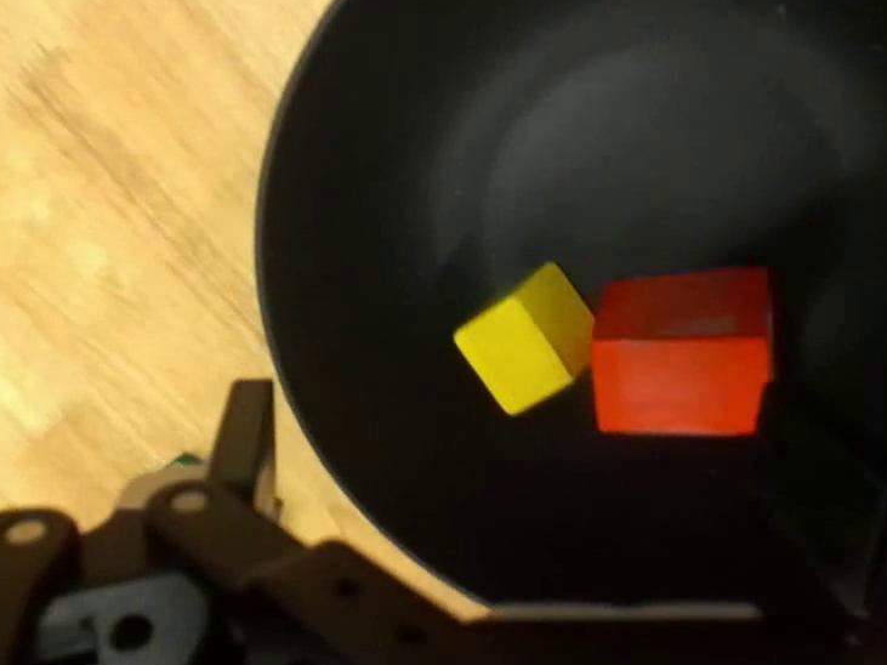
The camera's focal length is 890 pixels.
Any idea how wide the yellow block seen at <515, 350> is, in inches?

1.4

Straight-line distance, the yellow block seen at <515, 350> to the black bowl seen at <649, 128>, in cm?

6.6

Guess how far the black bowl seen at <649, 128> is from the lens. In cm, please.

22.5

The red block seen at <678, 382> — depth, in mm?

208

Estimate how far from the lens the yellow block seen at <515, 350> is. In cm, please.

23.1

